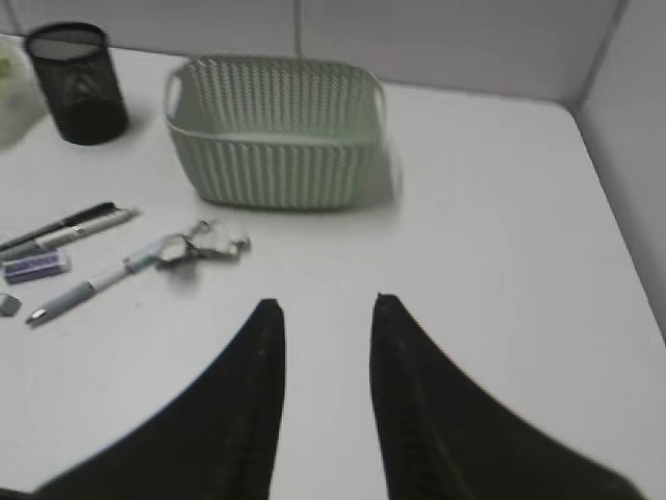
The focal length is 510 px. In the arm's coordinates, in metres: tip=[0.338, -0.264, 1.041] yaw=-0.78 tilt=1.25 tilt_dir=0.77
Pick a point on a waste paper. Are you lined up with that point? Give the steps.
Waste paper: pixel (213, 242)
Where the gripper would land if lowered vertically: below the picture
Gap right in the picture ≈ -0.084 m
Gap up in the picture ≈ 0.264 m
Picture right, in the arm's axes = (cos(yaw), sin(yaw)) = (cos(-0.78), sin(-0.78)) = (0.711, -0.703)
Picture up, in the arm's axes = (-sin(yaw), cos(yaw)) = (0.703, 0.711)
Move = gap right × picture right + gap up × picture up = -0.084 × (0.711, -0.703) + 0.264 × (0.703, 0.711) = (0.126, 0.247) m
Goal = tip + move = (0.338, -0.264) + (0.126, 0.247) = (0.464, -0.017) m
Distance to move = √(0.126² + 0.247²) = 0.277 m
Lined up (within 0.02 m)? 0.277 ≥ 0.02, so no
